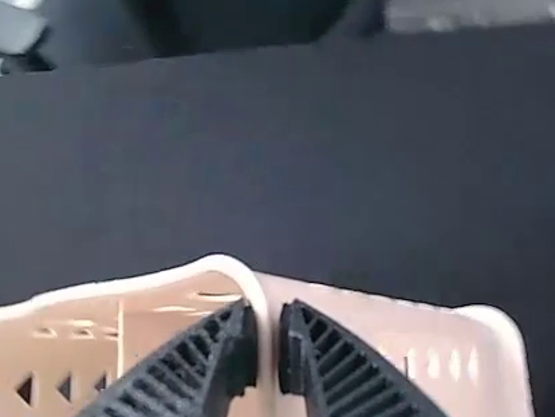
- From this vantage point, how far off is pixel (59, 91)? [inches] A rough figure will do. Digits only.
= 17
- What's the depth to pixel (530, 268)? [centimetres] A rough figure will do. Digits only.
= 29
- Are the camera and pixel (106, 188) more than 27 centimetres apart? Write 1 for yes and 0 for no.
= 1
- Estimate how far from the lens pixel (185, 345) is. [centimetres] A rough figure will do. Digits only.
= 11
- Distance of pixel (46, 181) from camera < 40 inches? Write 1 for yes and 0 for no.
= 1
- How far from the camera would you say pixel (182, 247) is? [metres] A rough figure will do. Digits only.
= 0.36
